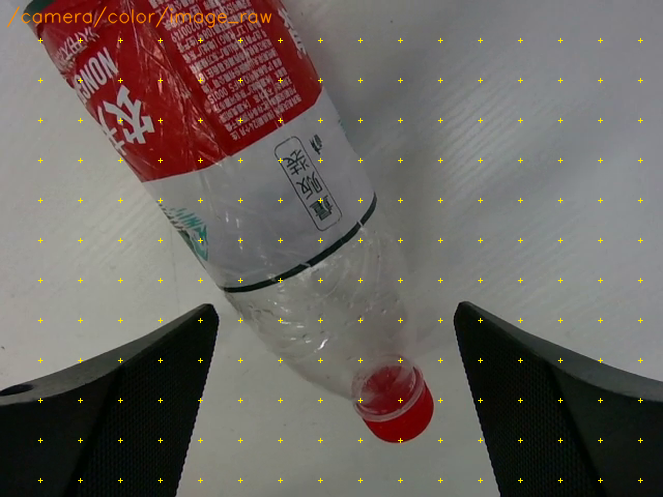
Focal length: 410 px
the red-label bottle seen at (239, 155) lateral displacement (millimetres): 23 left
